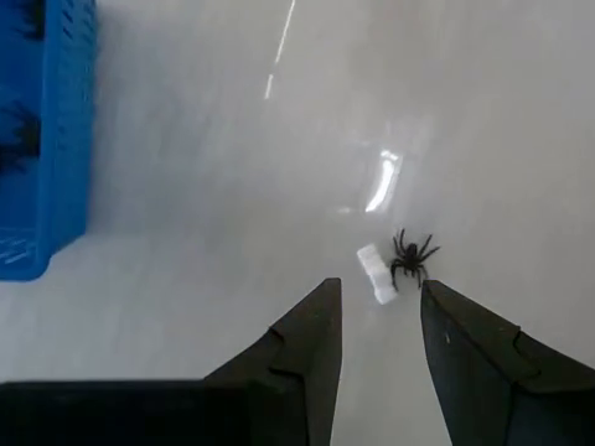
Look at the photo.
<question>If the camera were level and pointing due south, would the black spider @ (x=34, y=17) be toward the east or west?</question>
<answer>East.</answer>
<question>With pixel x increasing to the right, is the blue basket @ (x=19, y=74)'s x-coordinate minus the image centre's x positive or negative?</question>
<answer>Negative.</answer>
